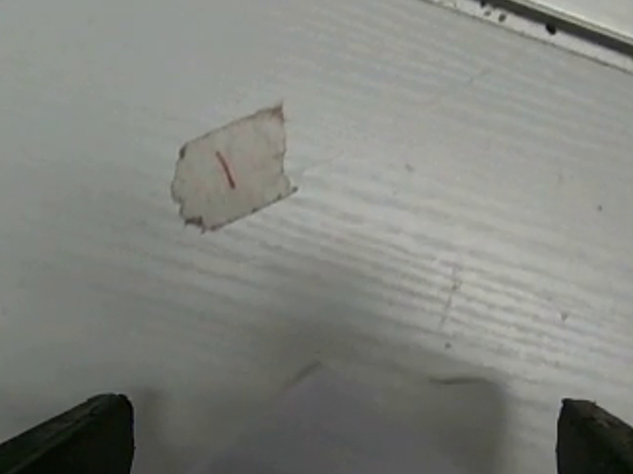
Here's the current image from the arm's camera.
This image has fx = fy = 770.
Forward distance along the gripper's axis, fingertips to the metal rail at (577, 22) (millimeters)? Return JSON.
=> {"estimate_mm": 82}
Could you tell me how far to the left or right the metal rail at (577, 22) is from the fingers (millimeters)? Return JSON. Count right as positive.
=> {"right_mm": 52}
